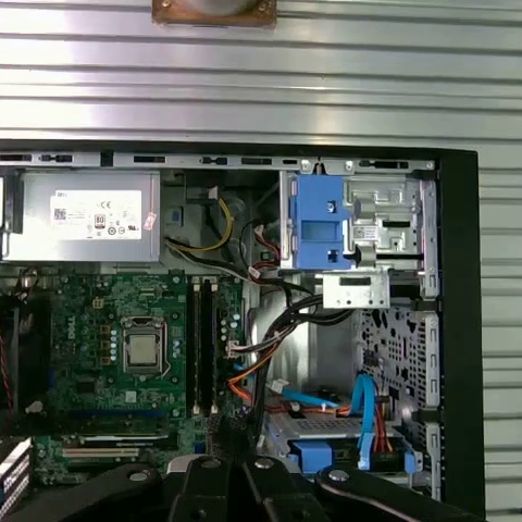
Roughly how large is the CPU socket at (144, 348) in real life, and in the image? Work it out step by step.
Real size: about 6.5 cm
Endpoints: (144, 317), (144, 373)
Apparent size = 373 - 317 = 56 px
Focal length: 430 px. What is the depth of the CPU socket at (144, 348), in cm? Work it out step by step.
Distance from the camera = focal length * real size / apparent size = 430 * 6.5 / 56 = 49.9 cm
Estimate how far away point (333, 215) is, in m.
0.367
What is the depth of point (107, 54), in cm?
52.9
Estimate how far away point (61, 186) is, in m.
0.366
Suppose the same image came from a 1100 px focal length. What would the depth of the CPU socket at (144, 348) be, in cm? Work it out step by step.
Distance from the camera = focal length * real size / apparent size = 1100 * 6.5 / 56 = 127.7 cm
